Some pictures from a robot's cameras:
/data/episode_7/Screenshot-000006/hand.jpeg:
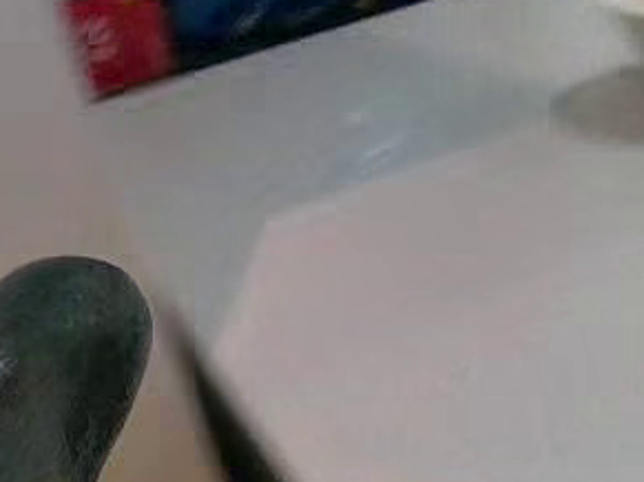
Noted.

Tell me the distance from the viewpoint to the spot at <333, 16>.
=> 99.6 cm
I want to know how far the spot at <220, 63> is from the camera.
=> 95.8 cm
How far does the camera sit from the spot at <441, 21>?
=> 85.1 cm
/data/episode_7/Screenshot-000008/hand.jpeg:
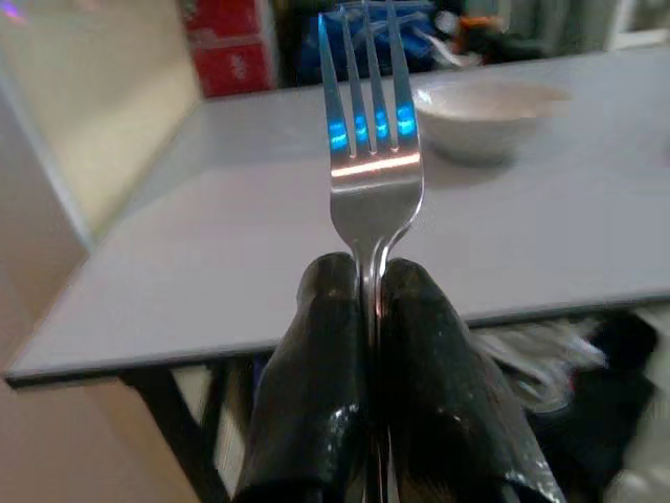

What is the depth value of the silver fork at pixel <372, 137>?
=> 11.7 cm
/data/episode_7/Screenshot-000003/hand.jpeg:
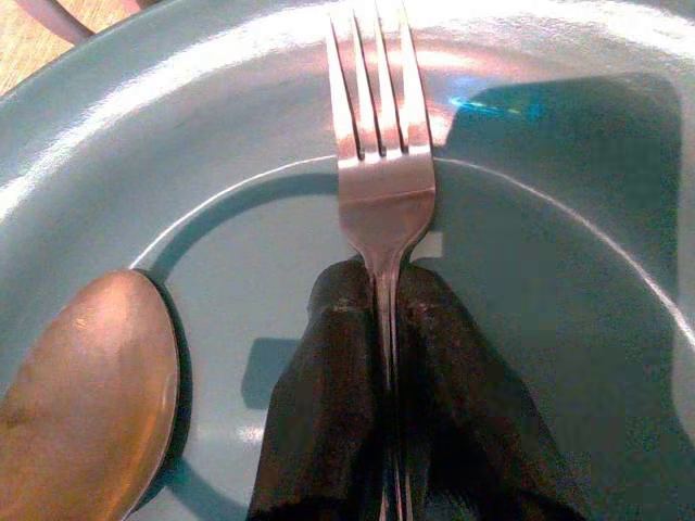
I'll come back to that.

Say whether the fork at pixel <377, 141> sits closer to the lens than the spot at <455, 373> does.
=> Nope
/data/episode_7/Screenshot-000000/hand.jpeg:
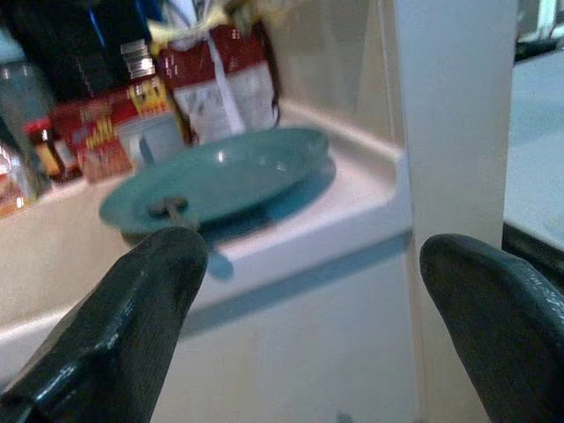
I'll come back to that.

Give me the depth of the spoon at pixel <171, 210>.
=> 34.0 cm
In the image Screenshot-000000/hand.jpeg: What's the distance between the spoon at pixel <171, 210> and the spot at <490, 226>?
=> 29.7 cm
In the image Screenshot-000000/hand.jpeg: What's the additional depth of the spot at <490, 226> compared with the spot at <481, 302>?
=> 25.6 cm
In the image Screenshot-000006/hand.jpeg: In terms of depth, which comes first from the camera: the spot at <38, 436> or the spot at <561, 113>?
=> The spot at <38, 436>
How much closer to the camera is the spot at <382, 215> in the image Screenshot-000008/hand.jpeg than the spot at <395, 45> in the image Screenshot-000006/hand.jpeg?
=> 71.6 cm
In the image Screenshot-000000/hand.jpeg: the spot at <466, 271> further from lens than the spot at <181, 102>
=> Nope
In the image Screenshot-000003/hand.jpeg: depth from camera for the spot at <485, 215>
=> 10.3 cm
